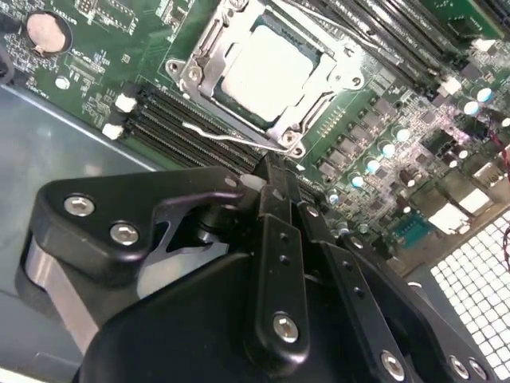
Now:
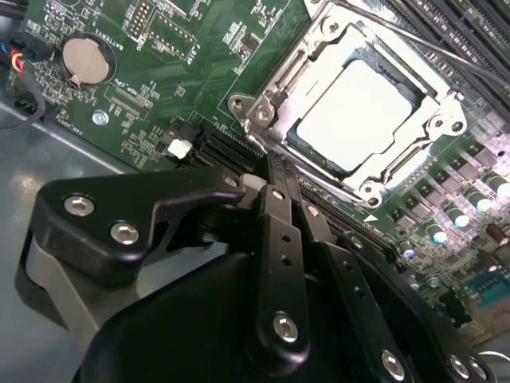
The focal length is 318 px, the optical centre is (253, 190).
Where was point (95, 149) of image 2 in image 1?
[60, 111]
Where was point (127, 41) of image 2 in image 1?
[79, 17]
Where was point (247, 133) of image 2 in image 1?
[183, 92]
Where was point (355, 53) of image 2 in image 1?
[258, 20]
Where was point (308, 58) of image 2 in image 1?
[223, 25]
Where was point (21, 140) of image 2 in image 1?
out of view
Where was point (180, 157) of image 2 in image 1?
[126, 111]
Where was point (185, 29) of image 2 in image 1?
[125, 6]
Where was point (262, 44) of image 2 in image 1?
[187, 16]
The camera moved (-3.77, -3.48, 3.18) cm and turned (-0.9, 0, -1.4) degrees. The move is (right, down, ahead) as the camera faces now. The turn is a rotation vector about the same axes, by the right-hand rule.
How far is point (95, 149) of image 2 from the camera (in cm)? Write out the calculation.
Same point in image 1: (60, 111)
Lens distortion: small
Without the rotation = (60, 111) rotated by (0.9, 0, 1.4) degrees = (61, 101)
Shift in y = 101 - 149 = -48 px
Pixels from centre = 101 - 190 = -89 px
Depth = (focal length * move down - pixels from centre * move ahead) / shift = (318 * (-3.48) - (-89) * 3.18) / (-48) = (-1106.64 - (-283.02)) / (-48) = -823.62 / (-48) = 17.2 cm
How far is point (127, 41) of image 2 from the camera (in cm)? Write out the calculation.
Same point in image 1: (79, 17)
Lens distortion: small
Without the rotation = (79, 17) rotated by (0.9, 0, 1.4) degrees = (82, 6)
Shift in x = 82 - 127 = -45 px
Pixels from centre = 82 - 253 = -171 px
Depth = (focal length * move right - pixels from centre * move ahead) / shift = (318 * (-3.77) - (-171) * 3.18) / (-45) = (-1198.86 - (-543.78)) / (-45) = -655.08 / (-45) = 14.6 cm
